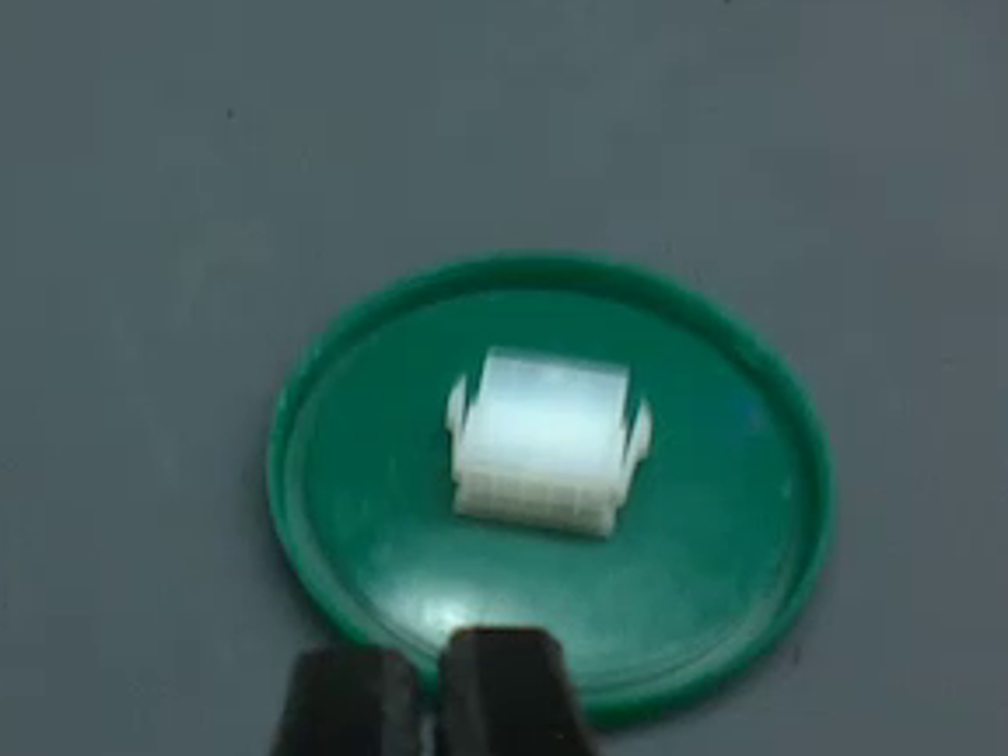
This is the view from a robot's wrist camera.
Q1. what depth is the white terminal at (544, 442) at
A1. 32.2cm

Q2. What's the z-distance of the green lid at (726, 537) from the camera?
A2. 32.4cm

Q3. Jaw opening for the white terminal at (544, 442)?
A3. 3.0cm

